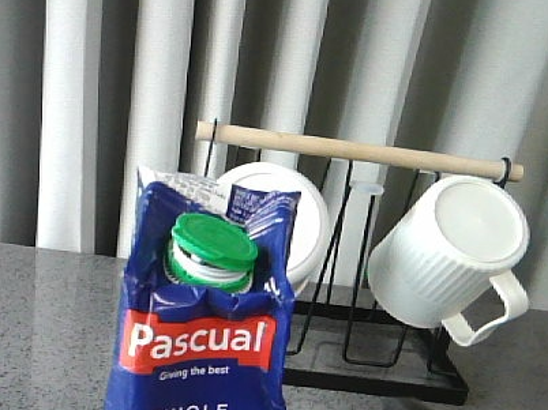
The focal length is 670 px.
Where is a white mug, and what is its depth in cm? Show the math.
Position in the image: (457, 243)
Edges: (409, 324), (517, 205)
Span in pixels = sqrt((517 - 409)^2 + (324 - 205)^2) = 161 px
True span ≈ 11.3 cm
Depth = focal length * true span / span in pixels = 670 * 11.3 / 161 = 47.0 cm
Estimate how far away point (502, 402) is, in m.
0.539
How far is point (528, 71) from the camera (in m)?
0.597
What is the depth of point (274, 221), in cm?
24.5
